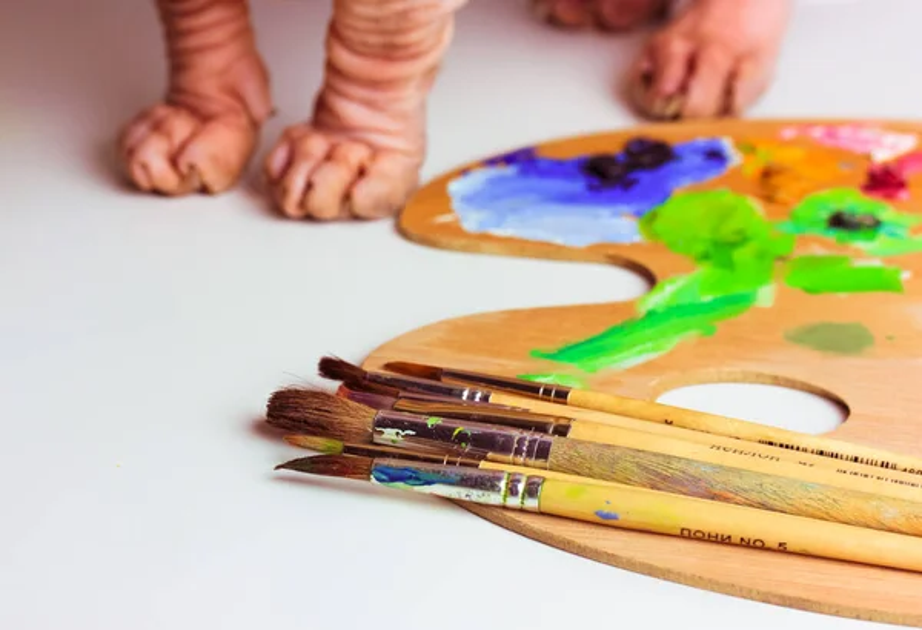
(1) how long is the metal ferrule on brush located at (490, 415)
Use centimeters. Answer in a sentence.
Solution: It's 3.2 cm long.
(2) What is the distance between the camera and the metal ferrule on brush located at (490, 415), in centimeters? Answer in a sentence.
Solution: It's roughly 38.7 cm from the lens.
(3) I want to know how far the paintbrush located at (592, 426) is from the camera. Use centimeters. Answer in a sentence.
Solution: It's roughly 38.2 cm from the lens.
